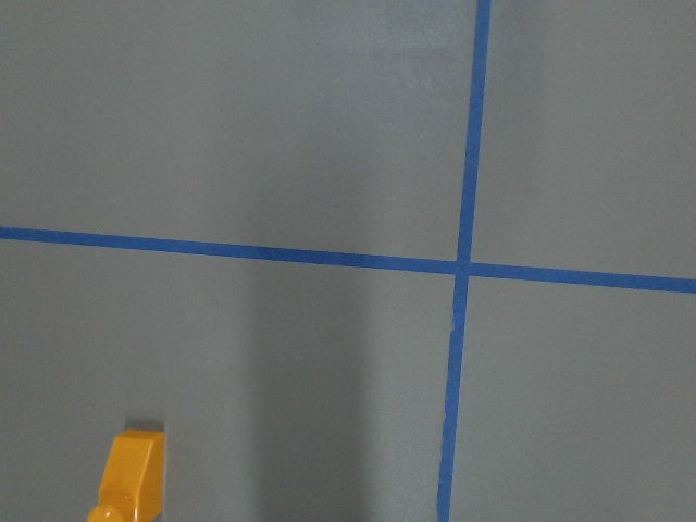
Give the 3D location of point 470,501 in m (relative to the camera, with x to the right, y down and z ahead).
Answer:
(0.090, 0.180, 0.373)

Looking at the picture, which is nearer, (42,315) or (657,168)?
(657,168)

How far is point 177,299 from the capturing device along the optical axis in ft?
1.305

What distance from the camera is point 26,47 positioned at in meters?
0.412

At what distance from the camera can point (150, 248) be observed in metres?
0.400

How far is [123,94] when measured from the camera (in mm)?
403

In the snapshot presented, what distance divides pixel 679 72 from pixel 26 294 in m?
0.528

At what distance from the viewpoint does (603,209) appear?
36.3 cm

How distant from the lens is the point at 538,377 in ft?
1.207

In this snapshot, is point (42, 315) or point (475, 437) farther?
point (42, 315)

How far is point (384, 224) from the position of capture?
0.380 m

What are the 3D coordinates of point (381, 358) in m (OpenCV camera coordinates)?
(0.024, 0.075, 0.380)

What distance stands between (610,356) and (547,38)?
0.773 ft

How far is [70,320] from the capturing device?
1.335ft

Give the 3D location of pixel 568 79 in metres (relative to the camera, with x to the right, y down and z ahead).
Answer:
(0.159, -0.131, 0.366)

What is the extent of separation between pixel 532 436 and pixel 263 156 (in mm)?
291

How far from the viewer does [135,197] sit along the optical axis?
0.401 metres

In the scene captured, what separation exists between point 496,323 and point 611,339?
0.082 metres

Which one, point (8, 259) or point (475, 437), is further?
point (8, 259)

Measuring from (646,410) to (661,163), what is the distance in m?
0.177

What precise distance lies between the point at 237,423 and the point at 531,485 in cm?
22.5
